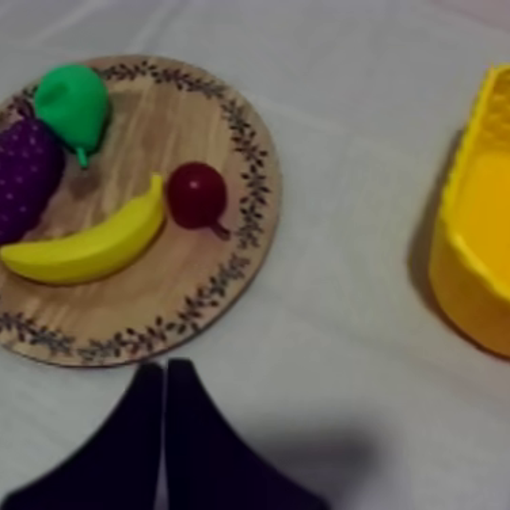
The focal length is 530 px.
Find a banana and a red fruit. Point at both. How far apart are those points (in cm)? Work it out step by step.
Banana: at (80, 257), depth ≈ 39.4 cm
Red fruit: at (198, 193), depth ≈ 39.7 cm
Gap across the image ≈ 10.1 cm
Depth gap = 39.7 - 39.4 = 0.3 cm
Total distance = √(gap across the image² + depth gap²) = √(10.1² + 0.3²) = 10.1 cm
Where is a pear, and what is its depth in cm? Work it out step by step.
Pixel: (71, 94)
Opposite edges: (54, 131), (105, 86)
Size in pixels = √((105 - 54)² + (131 - 86)²) = 68 px
Real size ≈ 6.0 cm
Depth = focal length · real size / size in pixels = 530 · 6.0 / 68 = 46.8 cm
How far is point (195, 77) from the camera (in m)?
0.482
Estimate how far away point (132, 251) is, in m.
0.408
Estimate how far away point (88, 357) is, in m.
0.388
